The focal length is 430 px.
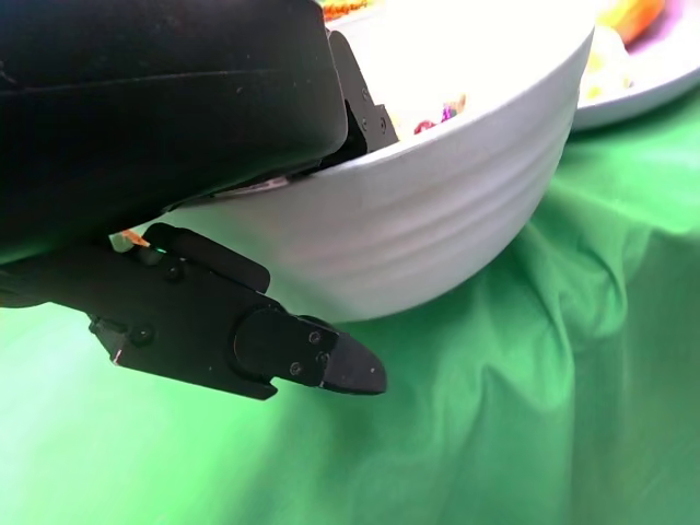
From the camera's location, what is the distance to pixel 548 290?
174mm

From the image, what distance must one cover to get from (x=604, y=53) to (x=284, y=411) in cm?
29.2

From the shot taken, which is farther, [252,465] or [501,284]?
[501,284]

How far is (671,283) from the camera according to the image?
0.172 meters

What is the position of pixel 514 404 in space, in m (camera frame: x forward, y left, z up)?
(0.153, -0.056, -0.051)

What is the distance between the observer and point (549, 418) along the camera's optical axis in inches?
5.97

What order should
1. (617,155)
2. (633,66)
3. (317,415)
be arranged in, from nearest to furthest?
(317,415), (617,155), (633,66)

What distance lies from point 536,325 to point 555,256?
3.7cm

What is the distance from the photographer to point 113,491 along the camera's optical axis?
0.555 ft

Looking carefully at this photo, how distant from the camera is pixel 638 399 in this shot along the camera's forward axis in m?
0.173

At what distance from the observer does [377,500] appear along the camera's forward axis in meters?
0.138

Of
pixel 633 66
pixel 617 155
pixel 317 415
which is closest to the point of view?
pixel 317 415

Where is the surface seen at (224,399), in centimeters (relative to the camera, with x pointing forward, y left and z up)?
(18.7, 5.8, -6.0)

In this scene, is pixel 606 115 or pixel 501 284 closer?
pixel 501 284

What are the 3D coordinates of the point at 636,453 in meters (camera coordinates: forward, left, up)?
(0.172, -0.113, -0.077)

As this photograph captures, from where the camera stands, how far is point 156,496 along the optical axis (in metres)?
0.162

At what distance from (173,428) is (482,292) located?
0.146 meters

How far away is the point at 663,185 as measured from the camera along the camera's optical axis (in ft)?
0.658

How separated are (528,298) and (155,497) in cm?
16.6

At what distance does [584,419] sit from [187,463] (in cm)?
15.7

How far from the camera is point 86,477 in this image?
7.01 inches

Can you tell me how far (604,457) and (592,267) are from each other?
77 mm
